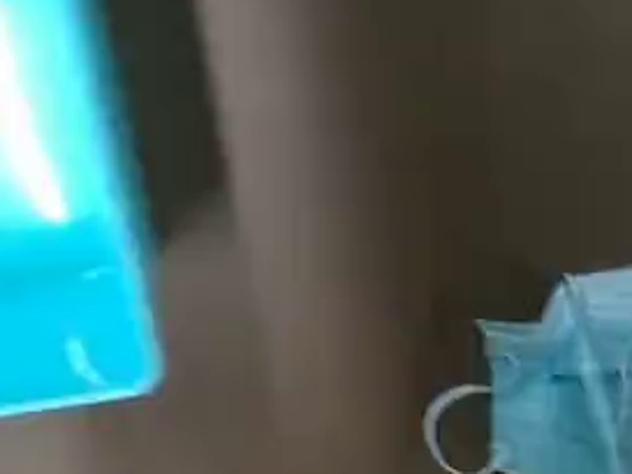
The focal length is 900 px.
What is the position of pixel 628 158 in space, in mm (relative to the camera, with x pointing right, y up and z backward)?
(141, 35, -422)

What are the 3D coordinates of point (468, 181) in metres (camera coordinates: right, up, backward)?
(0.069, 0.025, -0.420)

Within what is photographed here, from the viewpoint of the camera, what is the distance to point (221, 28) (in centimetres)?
38.2

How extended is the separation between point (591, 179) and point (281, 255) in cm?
14.7

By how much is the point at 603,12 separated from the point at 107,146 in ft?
0.720

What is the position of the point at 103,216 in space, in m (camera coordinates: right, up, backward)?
(-0.099, 0.009, -0.412)

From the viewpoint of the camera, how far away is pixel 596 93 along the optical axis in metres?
0.409

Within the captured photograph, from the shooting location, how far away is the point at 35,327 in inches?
14.81

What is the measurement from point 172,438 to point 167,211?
12.9 centimetres

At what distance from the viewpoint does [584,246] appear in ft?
1.441

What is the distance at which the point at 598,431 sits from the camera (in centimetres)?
45.6

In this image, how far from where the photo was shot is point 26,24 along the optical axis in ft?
1.225

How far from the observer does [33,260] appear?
0.417 meters

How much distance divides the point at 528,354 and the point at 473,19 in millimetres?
168

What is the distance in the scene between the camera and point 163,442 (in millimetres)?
465

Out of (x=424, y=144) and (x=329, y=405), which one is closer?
(x=424, y=144)

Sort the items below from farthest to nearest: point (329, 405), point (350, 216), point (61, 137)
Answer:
1. point (329, 405)
2. point (350, 216)
3. point (61, 137)

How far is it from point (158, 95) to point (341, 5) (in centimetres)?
8.6

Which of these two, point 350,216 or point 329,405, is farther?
point 329,405

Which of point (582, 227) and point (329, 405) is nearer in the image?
point (582, 227)

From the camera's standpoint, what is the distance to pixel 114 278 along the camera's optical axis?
410 mm

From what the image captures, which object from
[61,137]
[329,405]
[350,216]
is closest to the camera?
[61,137]

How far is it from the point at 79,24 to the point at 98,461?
26.2 centimetres
